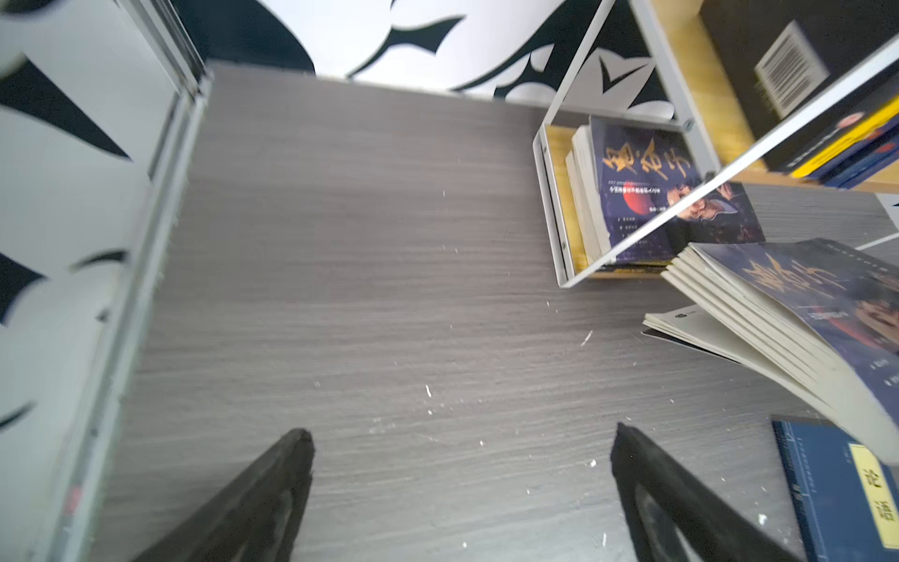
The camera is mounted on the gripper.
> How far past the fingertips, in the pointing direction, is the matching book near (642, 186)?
275 millimetres
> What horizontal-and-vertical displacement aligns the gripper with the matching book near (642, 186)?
right: 197 millimetres, up: 12 millimetres
